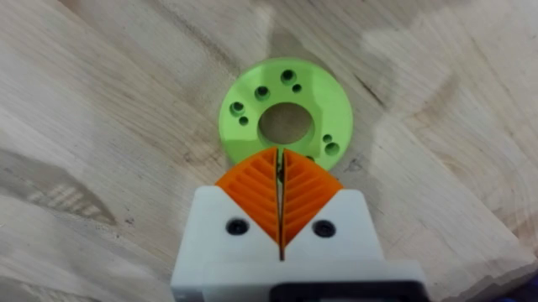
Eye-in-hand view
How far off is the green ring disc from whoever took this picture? The camera is 7.4 inches from the green ring disc.
